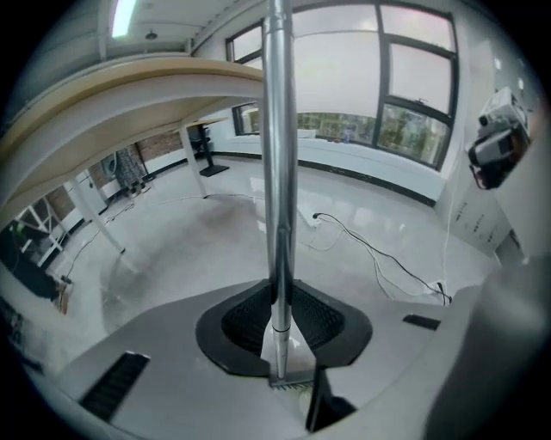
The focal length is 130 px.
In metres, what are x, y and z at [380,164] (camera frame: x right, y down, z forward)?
(1.126, -0.607, 1.143)

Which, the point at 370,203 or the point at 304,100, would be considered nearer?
the point at 370,203

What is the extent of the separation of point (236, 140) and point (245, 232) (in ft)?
7.151

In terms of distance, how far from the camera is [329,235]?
0.752 meters

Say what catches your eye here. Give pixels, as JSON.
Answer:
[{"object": "broom", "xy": [280, 128]}]

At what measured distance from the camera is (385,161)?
1.094 meters

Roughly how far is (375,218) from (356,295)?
2.101ft

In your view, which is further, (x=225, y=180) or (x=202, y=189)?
(x=225, y=180)

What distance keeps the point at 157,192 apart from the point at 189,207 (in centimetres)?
93.8

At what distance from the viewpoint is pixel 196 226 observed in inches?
33.35

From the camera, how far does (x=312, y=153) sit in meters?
1.551

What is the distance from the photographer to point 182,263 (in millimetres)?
613

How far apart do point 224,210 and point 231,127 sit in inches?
89.59

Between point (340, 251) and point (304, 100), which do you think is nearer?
point (340, 251)

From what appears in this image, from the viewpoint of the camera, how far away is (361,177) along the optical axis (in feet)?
4.420

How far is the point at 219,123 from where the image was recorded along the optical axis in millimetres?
2164

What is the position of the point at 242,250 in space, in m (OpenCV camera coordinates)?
(-0.192, 0.170, 0.690)

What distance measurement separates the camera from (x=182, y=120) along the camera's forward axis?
66.7cm
